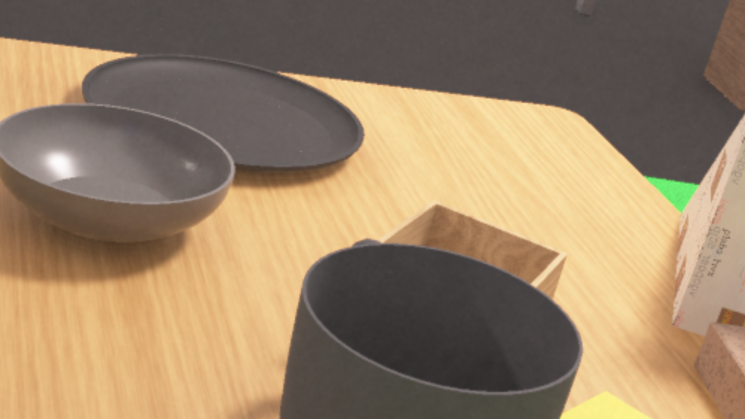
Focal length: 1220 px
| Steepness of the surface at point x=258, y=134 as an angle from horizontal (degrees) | 0 |
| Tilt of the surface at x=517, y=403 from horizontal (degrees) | 90 |
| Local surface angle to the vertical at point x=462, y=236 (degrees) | 0 |
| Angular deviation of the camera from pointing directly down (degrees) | 66 |
